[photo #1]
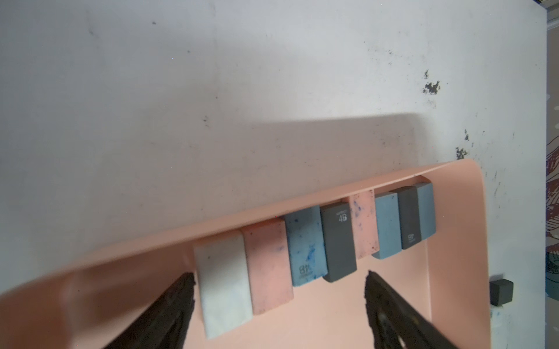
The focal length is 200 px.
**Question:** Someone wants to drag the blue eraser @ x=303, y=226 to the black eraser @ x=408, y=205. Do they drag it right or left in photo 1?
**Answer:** right

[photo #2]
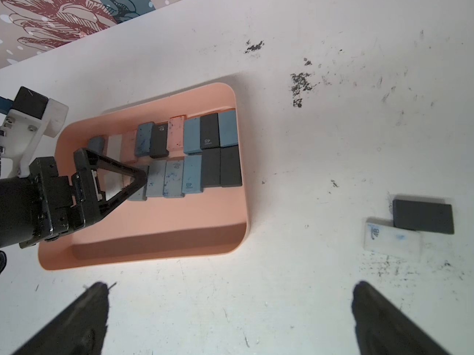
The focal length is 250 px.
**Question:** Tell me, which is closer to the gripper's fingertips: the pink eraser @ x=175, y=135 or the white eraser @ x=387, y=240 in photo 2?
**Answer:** white eraser

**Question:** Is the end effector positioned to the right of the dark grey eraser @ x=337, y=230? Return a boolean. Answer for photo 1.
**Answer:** false

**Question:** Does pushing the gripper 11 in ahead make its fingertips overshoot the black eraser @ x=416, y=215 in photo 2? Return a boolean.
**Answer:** true

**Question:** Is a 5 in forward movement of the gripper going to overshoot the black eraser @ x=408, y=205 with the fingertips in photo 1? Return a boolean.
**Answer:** true

